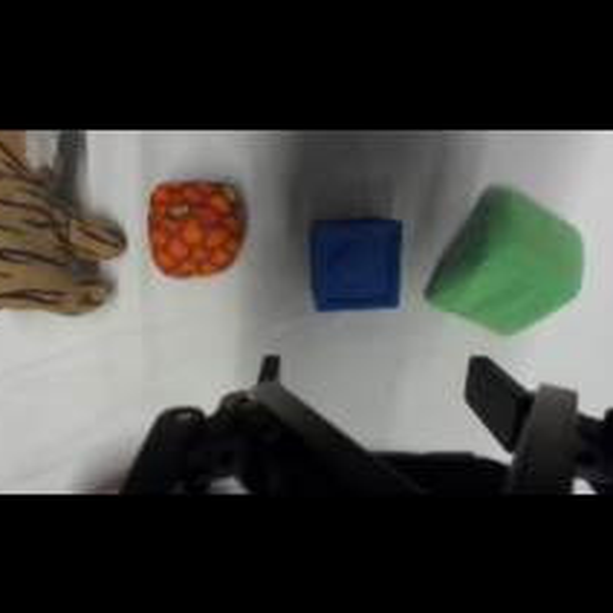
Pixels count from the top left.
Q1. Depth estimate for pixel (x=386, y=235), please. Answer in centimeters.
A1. 22.1

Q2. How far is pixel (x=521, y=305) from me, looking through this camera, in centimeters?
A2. 25.3

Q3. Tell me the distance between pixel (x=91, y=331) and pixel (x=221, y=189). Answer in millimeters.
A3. 160

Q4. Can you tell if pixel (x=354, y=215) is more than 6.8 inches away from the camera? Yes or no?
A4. Yes.

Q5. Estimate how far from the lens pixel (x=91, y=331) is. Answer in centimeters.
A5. 27.6

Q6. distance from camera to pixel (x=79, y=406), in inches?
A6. 11.5

